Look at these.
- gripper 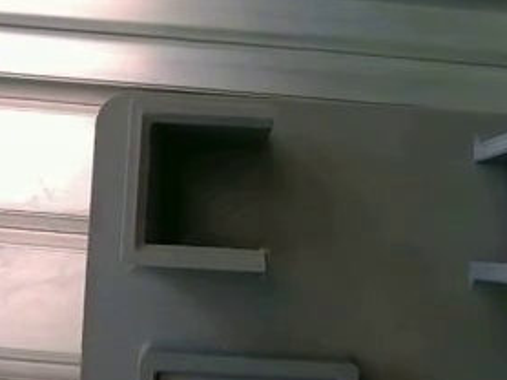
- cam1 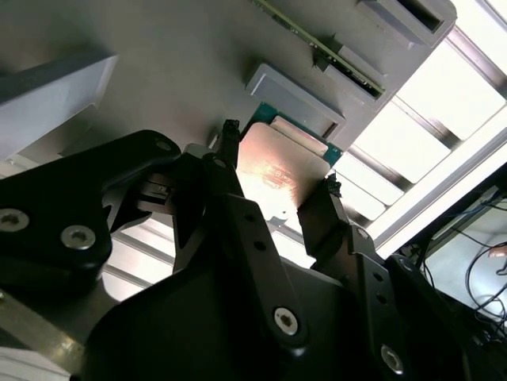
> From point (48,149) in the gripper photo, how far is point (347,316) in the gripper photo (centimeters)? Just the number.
9.8
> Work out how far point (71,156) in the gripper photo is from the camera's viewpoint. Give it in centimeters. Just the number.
20.9
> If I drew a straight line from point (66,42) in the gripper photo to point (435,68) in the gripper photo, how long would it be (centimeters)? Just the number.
10.9
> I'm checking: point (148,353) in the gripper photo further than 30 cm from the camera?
No.
